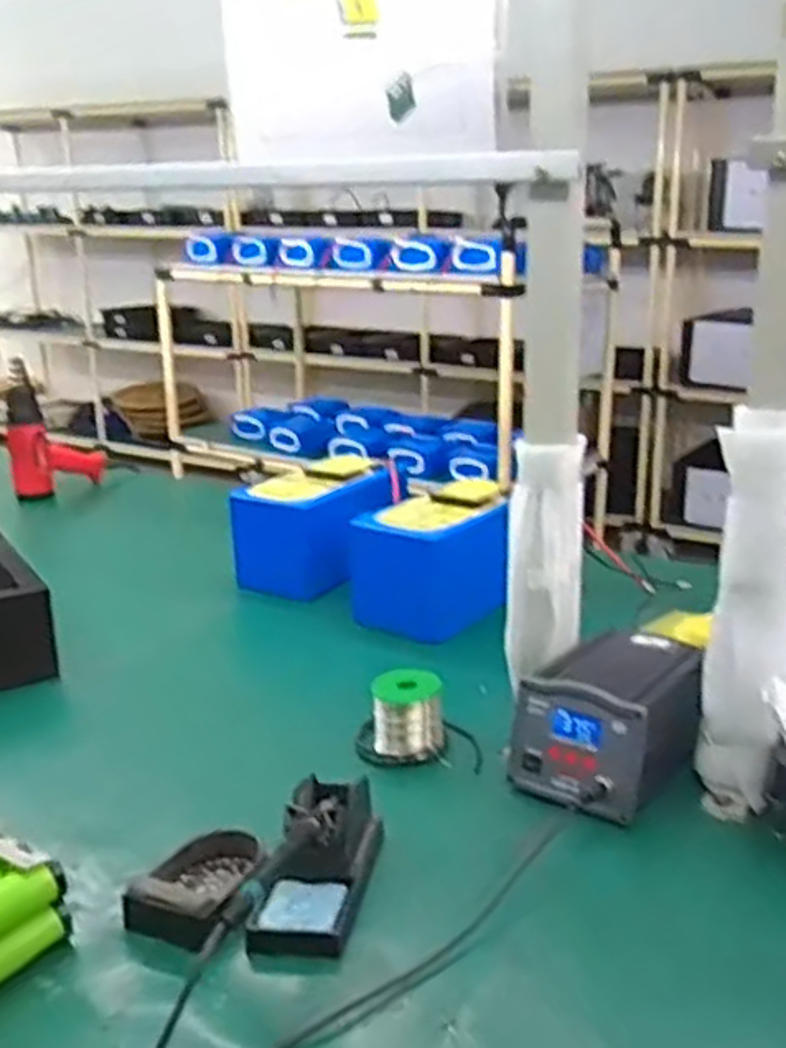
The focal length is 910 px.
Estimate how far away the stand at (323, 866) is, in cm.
71.7
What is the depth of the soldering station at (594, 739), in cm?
87.2
